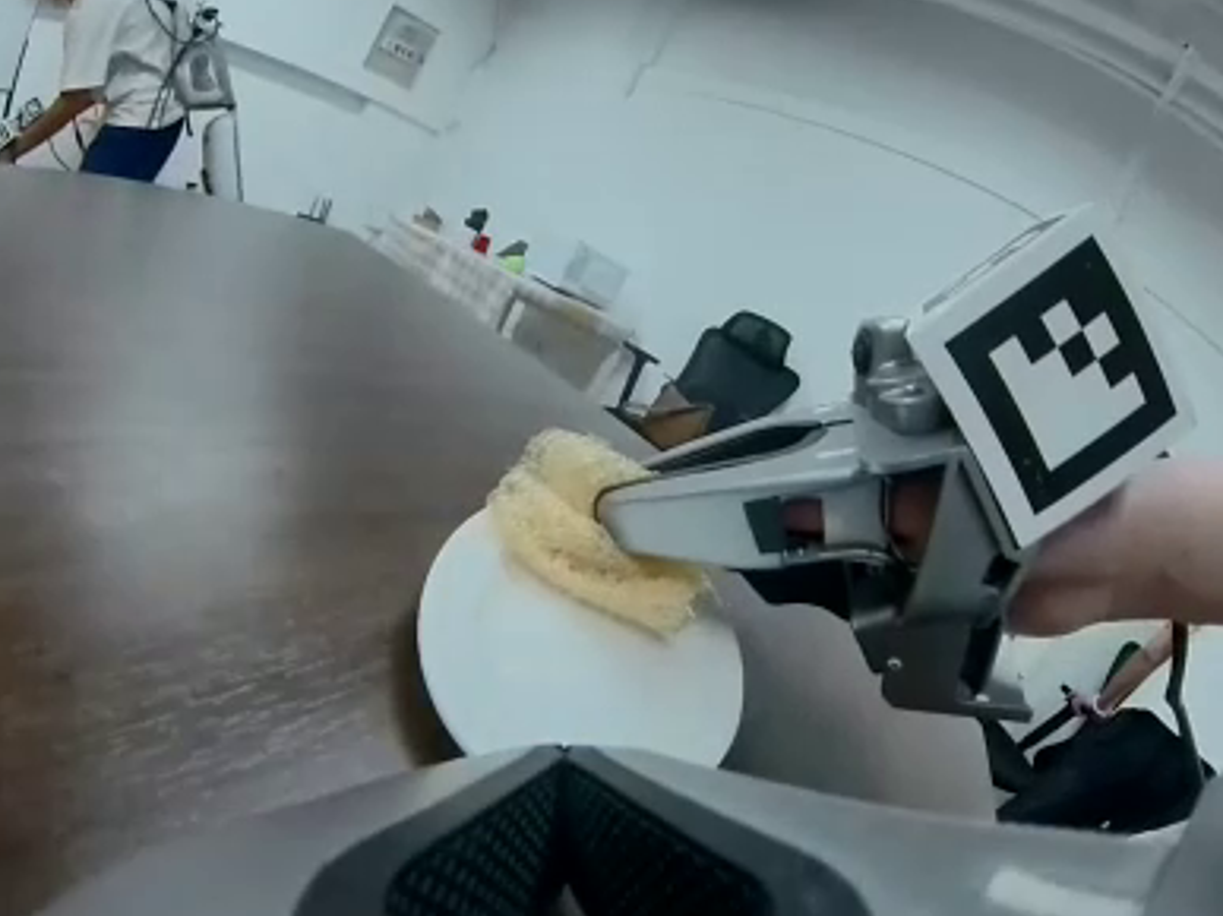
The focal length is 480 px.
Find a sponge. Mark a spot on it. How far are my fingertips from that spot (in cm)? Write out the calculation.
Where the fingertips would meet: pixel (584, 733), depth: about 11.0 cm
Sponge: pixel (570, 525), depth: about 18.6 cm
Forward = object depth - fingertip depth = 18.6 - 11.0 = 7.6 cm
Right of the fingertips: about -0.1 cm
Down from the fingertips: about -4.9 cm
Straight-line distance = sqrt(forward^2 + right^2 + down^2) = sqrt(7.6^2 + (-0.1)^2 + (-4.9)^2) = 9.0 cm
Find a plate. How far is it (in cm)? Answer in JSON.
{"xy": [570, 680], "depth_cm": 15.5}
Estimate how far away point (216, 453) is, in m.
0.17
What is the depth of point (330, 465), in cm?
20.1
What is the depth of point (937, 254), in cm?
149.7
